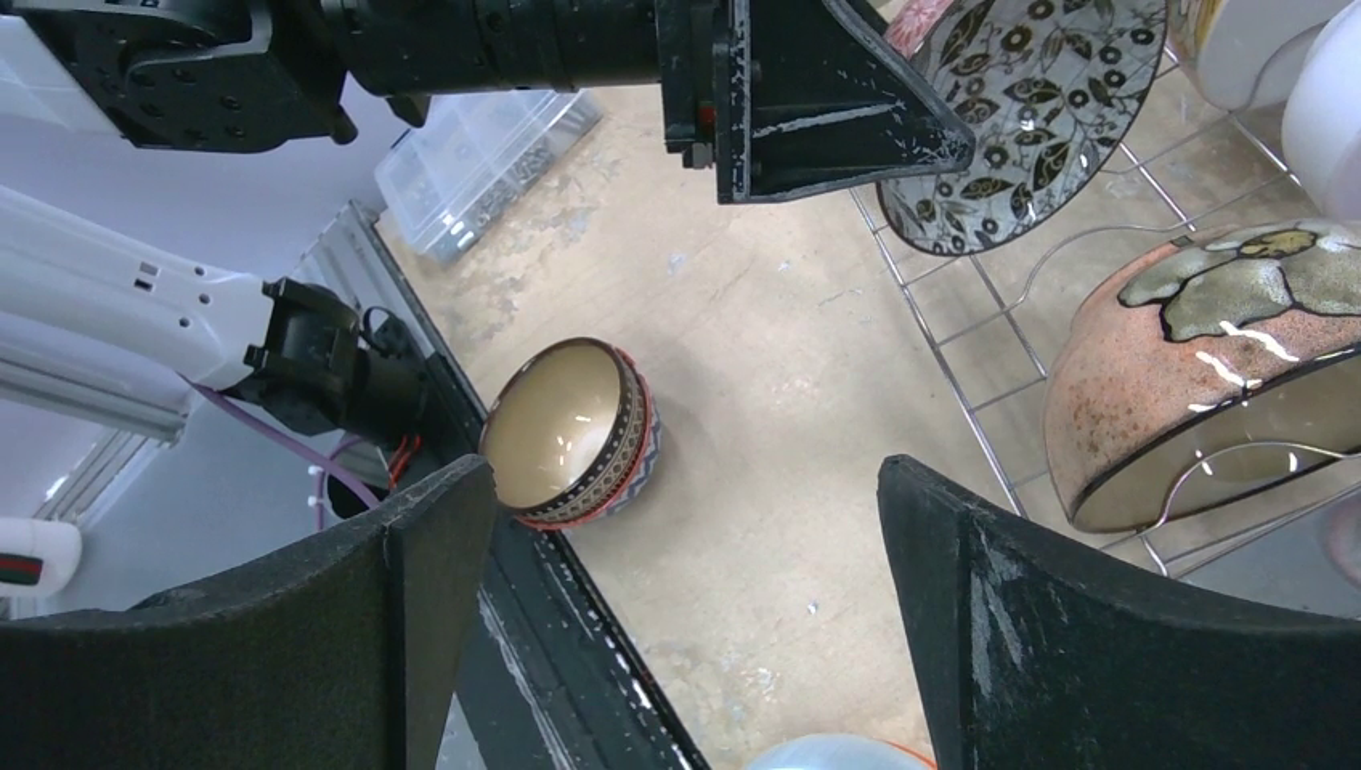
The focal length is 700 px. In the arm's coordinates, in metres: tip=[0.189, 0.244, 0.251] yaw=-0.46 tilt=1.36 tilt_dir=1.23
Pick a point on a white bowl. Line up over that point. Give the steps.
White bowl: at (1320, 132)
Going straight down, the gripper lands at: (929, 607)
Gap right in the image ≈ 0.175 m
Gap up in the image ≈ 0.134 m
Image right, in the arm's axes = (cos(yaw), sin(yaw)) = (cos(-0.46), sin(-0.46)) = (0.896, -0.444)
Image up, in the arm's axes = (-sin(yaw), cos(yaw)) = (0.444, 0.896)
Move = gap right × image right + gap up × image up = 0.175 × (0.896, -0.444) + 0.134 × (0.444, 0.896) = (0.216, 0.042) m
New position = tip + move = (0.189, 0.244) + (0.216, 0.042) = (0.405, 0.286) m
Length of the move = √(0.216² + 0.042²) = 0.220 m
Lined up already (within 0.02 m)? 0.220 ≥ 0.02, so no
